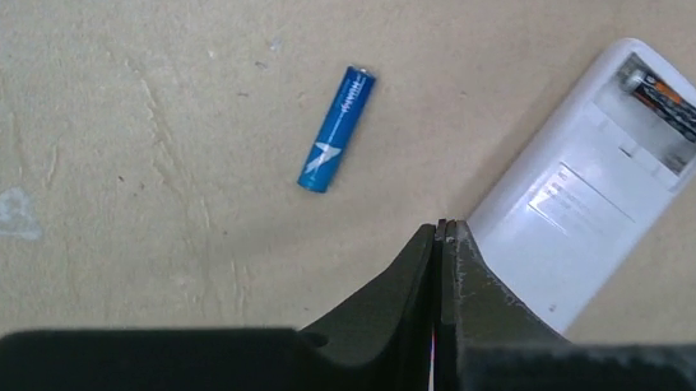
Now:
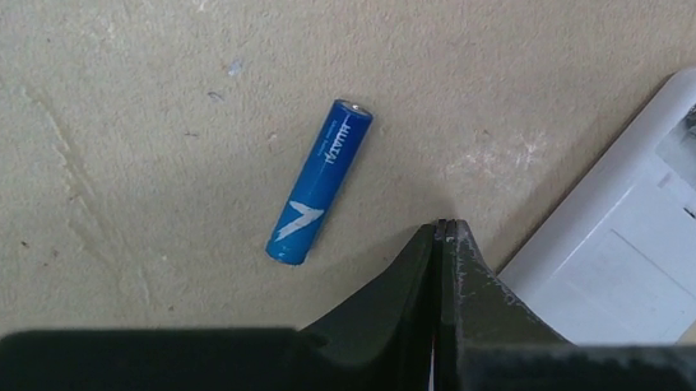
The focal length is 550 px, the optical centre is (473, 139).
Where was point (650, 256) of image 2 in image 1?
[594, 186]
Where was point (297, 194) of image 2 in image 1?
[321, 137]
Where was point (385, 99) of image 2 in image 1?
[385, 67]
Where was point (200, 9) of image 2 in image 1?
[251, 1]
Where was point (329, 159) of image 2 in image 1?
[345, 109]
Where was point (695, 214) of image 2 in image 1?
[630, 153]
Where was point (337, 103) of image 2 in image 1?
[350, 68]
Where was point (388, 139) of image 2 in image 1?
[388, 97]
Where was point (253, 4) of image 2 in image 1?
out of view
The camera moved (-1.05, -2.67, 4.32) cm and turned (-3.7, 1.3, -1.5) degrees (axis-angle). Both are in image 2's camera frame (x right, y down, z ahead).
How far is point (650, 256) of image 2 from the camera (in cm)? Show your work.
Same point in image 1: (594, 186)
Lens distortion: small
With the camera's turn undone = (594, 186) rotated by (3.7, -1.3, 1.5) degrees = (580, 153)
Shift in y = 153 - 256 = -103 px
Pixels from centre = 153 - 139 = 14 px
Depth = (focal length * move down - pixels from centre * move ahead) / shift = (550 * (-2.67) - 14 * 4.32) / (-103) = (-1468.5 - 60.48) / (-103) = -1528.98 / (-103) = 14.8 cm
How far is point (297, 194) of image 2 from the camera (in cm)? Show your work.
Same point in image 1: (321, 137)
Lens distortion: small
With the camera's turn undone = (321, 137) rotated by (3.7, -1.3, 1.5) degrees = (308, 97)
Shift in y = 97 - 194 = -97 px
Pixels from centre = 97 - 139 = -42 px
Depth = (focal length * move down - pixels from centre * move ahead) / shift = (550 * (-2.67) - (-42) * 4.32) / (-97) = (-1468.5 - (-181.44)) / (-97) = -1287.06 / (-97) = 13.3 cm
